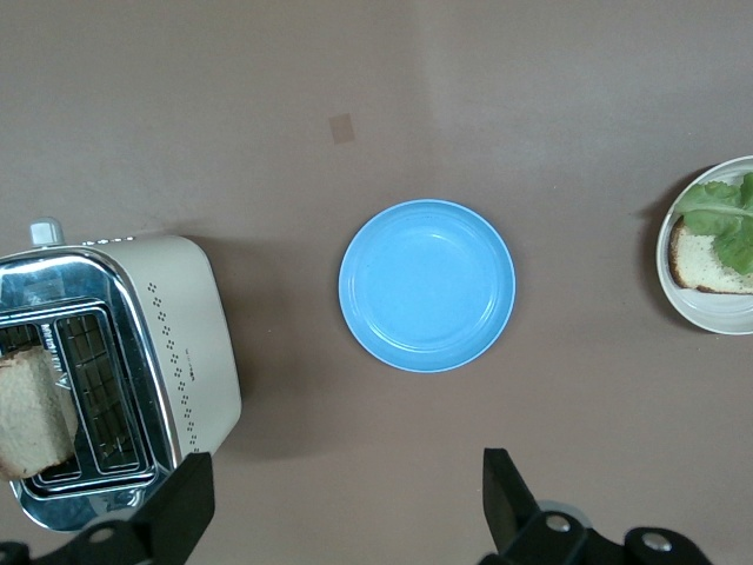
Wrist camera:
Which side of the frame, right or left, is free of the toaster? right
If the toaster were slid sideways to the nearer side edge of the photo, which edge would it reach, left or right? left
